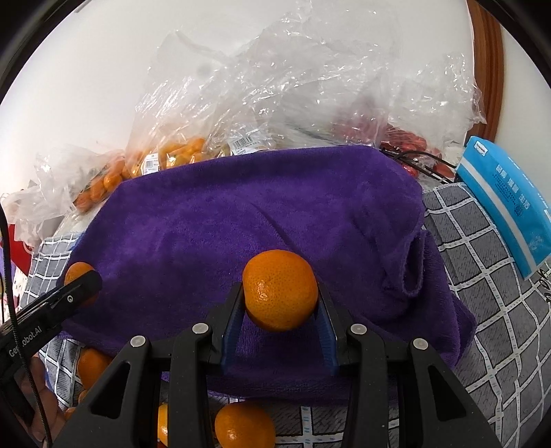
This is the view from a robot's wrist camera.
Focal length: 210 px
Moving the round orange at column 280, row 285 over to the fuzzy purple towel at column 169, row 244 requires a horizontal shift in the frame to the left.
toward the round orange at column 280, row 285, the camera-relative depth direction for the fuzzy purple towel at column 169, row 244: closer
